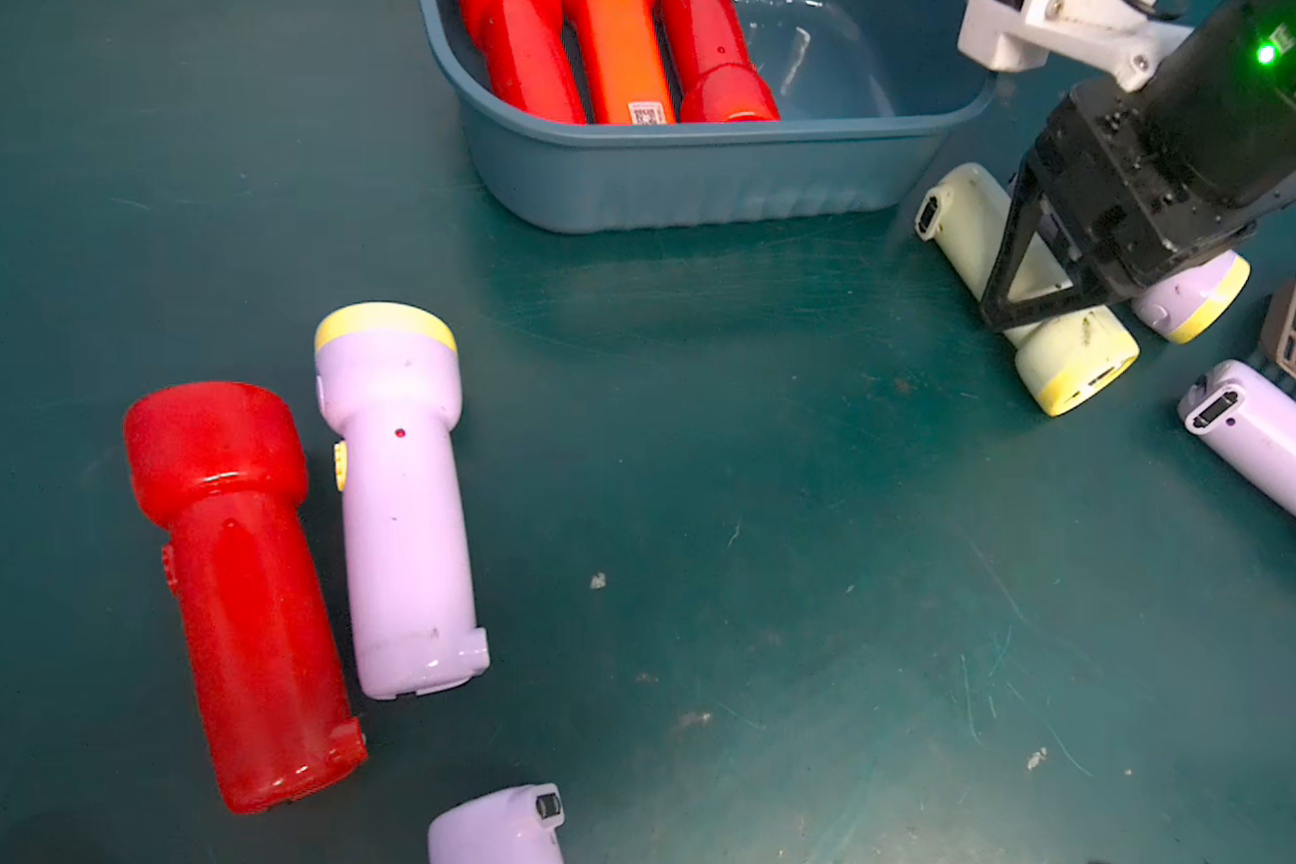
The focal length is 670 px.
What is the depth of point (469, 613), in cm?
21.1
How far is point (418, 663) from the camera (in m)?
0.196
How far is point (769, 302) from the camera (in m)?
0.305
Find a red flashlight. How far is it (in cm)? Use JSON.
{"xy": [215, 455], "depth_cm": 19.4}
